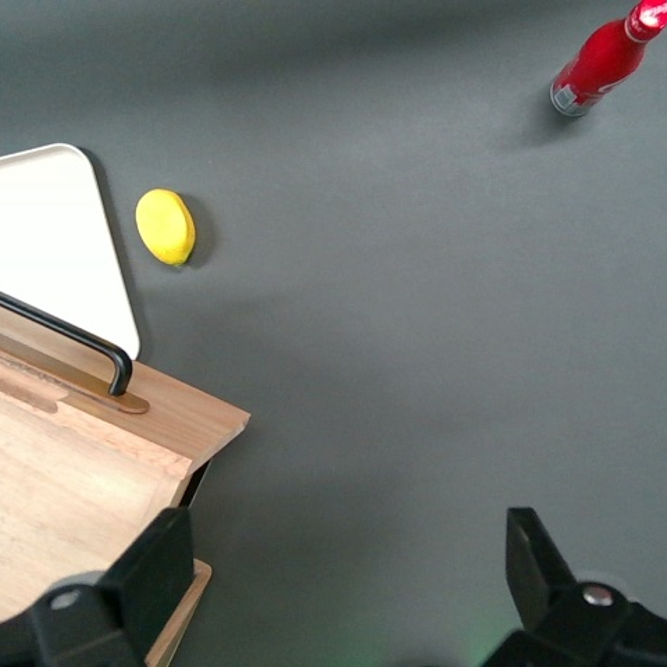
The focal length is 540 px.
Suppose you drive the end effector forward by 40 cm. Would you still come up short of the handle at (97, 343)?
no
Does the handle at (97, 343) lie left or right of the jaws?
I'm going with left.
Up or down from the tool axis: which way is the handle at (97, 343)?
Shift up.
